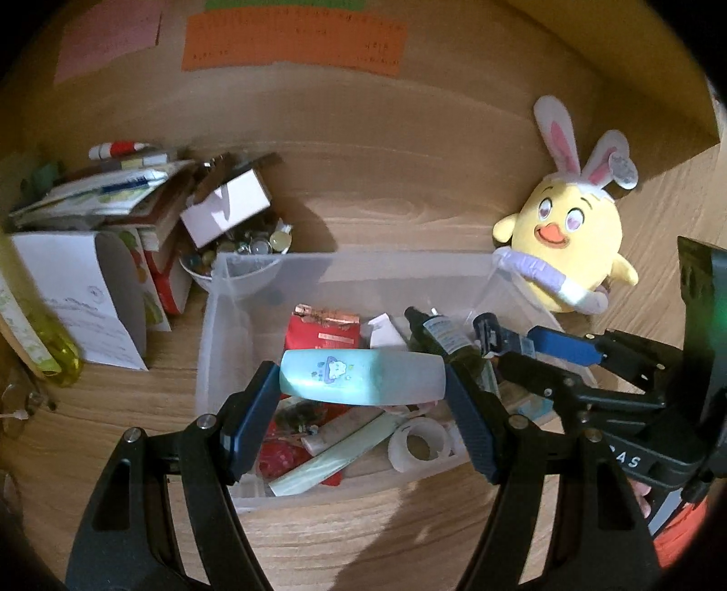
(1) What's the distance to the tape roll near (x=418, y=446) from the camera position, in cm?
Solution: It's roughly 16.3 centimeters from the lens.
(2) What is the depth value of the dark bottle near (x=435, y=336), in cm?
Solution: Roughly 20.3 centimeters.
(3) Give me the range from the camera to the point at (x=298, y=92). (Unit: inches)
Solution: Roughly 8.0 inches from the viewpoint.
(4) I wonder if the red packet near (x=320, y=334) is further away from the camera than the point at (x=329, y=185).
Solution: no
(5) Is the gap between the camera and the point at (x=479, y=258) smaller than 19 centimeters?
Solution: no
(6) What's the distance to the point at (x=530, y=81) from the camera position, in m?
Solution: Depth: 0.219 meters.
